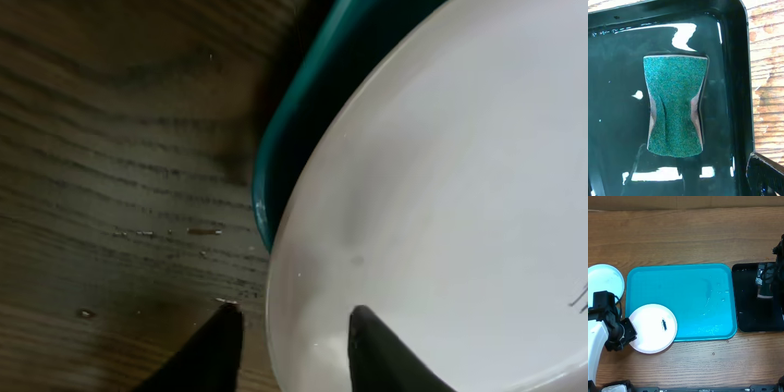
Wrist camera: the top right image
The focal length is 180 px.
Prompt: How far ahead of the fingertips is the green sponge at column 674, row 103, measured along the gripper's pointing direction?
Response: The gripper's remaining advance to be level with the green sponge at column 674, row 103 is 3 inches.

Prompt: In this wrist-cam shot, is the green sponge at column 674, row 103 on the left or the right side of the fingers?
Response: To reach the green sponge at column 674, row 103, the hand has to go right.

